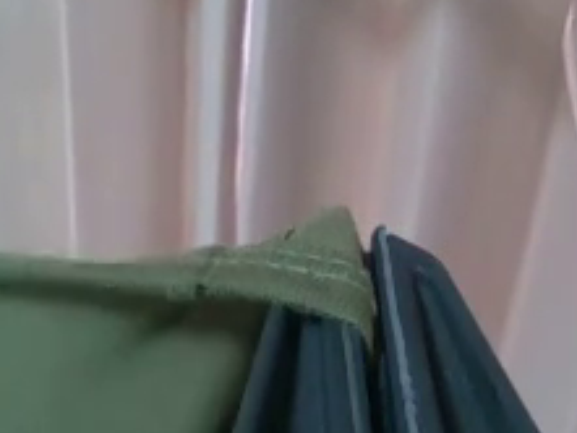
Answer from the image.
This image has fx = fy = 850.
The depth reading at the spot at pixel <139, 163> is eighty-four centimetres.
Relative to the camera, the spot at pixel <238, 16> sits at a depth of seventy-four centimetres.
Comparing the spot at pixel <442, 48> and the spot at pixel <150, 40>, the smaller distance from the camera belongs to the spot at pixel <442, 48>.
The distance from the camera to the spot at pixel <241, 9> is seventy-four centimetres.
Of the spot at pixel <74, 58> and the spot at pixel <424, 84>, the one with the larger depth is the spot at pixel <74, 58>.
